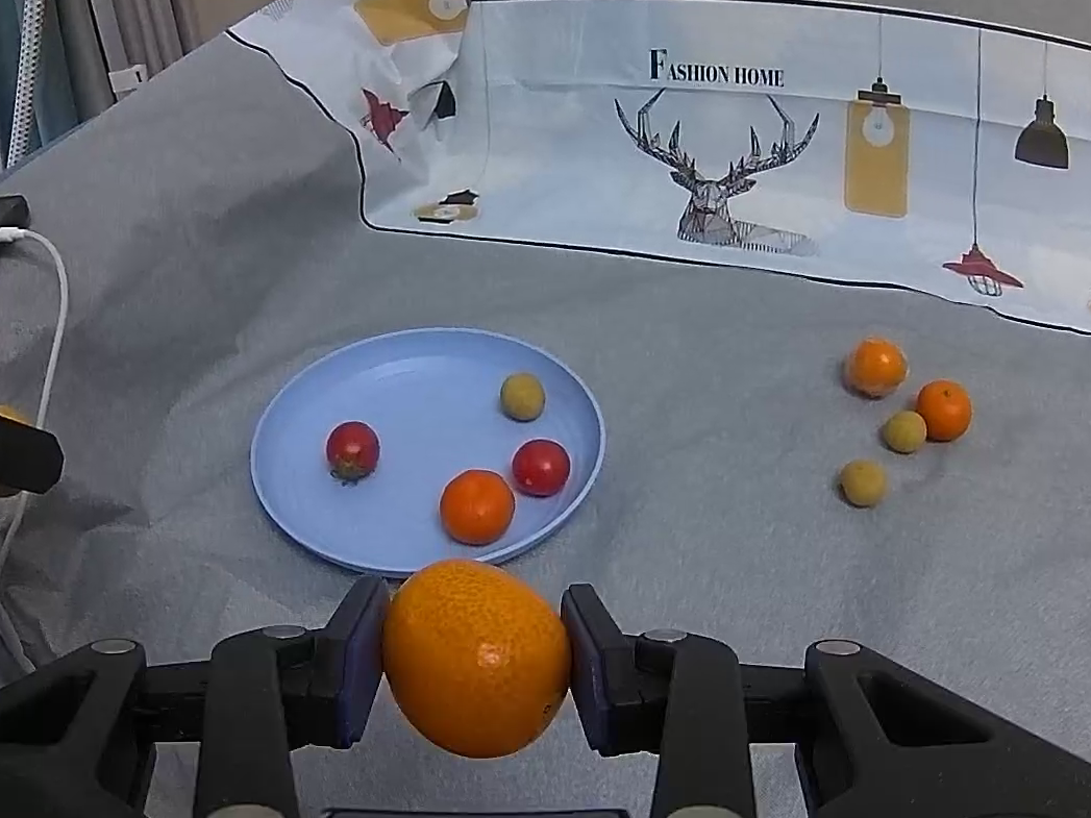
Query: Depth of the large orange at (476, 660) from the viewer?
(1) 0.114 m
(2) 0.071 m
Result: 1
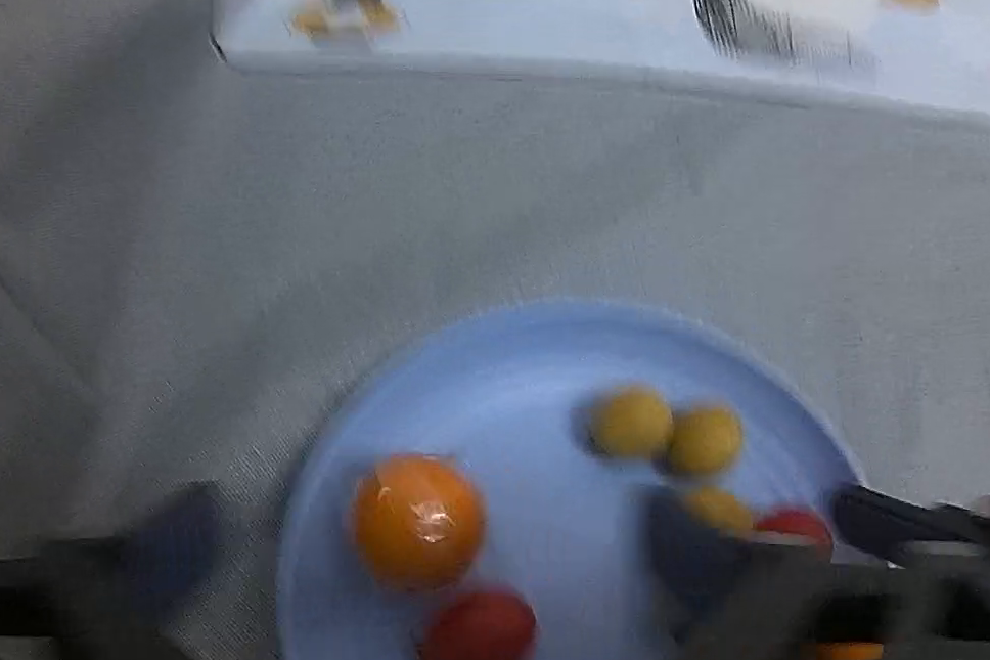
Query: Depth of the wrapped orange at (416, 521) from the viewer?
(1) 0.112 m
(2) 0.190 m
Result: 2
